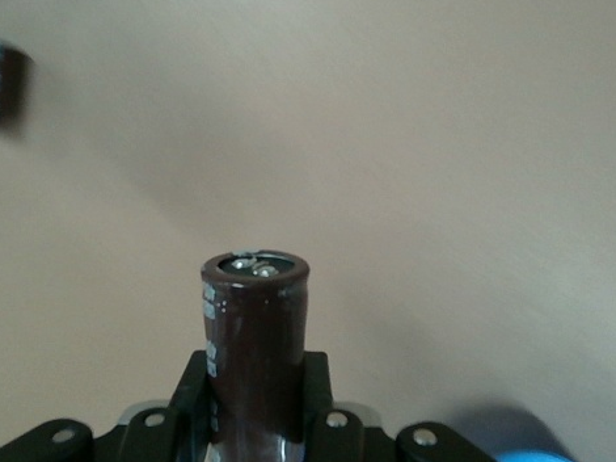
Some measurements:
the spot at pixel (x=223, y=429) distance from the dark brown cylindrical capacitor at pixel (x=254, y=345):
1.1 inches
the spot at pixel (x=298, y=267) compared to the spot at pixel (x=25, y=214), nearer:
the spot at pixel (x=298, y=267)
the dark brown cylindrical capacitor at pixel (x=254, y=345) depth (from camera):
5.1 inches
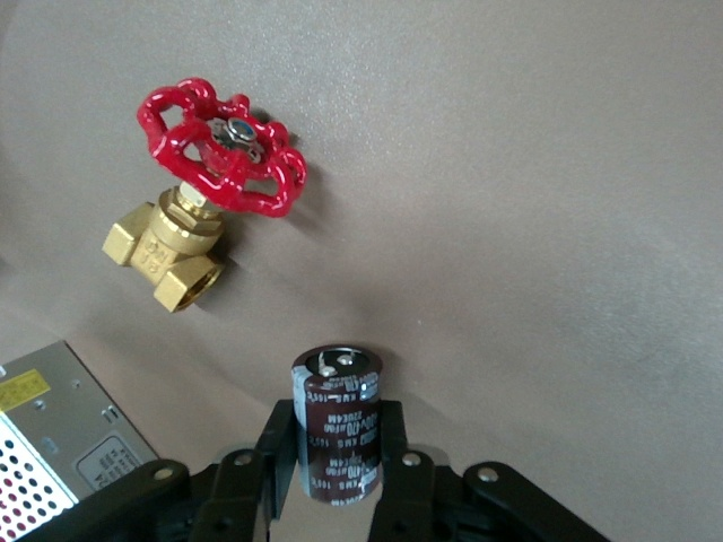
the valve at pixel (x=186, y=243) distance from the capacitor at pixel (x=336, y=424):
3.0 inches
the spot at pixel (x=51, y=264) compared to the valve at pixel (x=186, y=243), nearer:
the valve at pixel (x=186, y=243)
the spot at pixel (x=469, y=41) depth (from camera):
5.6 inches
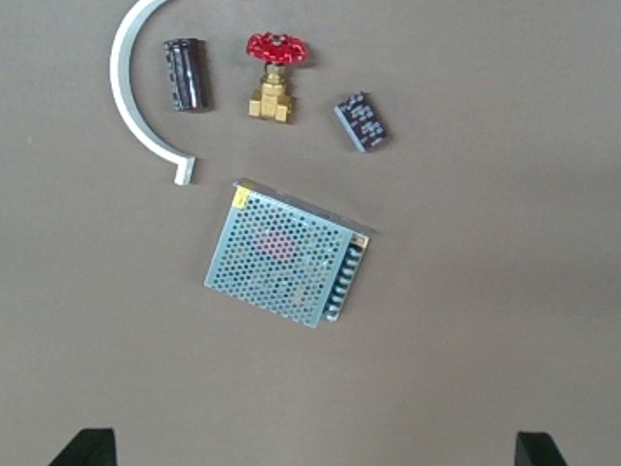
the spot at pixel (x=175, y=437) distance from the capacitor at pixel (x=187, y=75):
14.3 inches
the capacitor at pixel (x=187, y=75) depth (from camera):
23.4 inches
